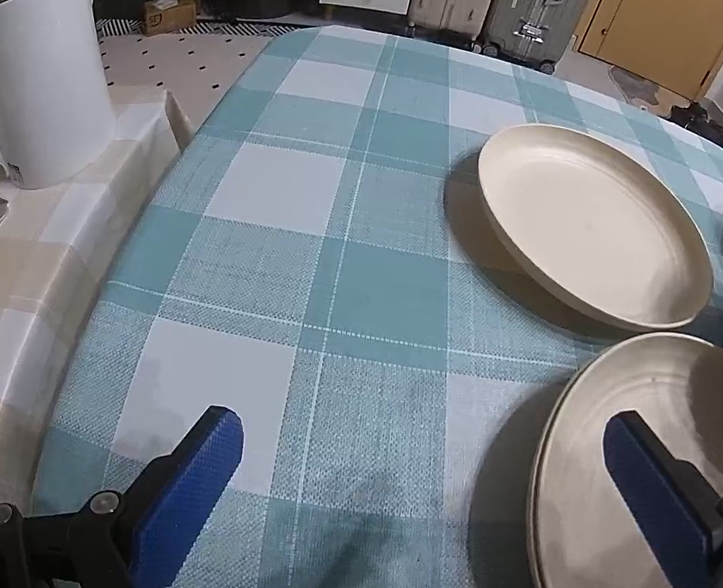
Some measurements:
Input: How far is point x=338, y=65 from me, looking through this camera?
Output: 42.9 centimetres.
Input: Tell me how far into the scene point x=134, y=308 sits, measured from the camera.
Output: 23.5 centimetres.
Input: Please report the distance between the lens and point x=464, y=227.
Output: 30.7 centimetres.
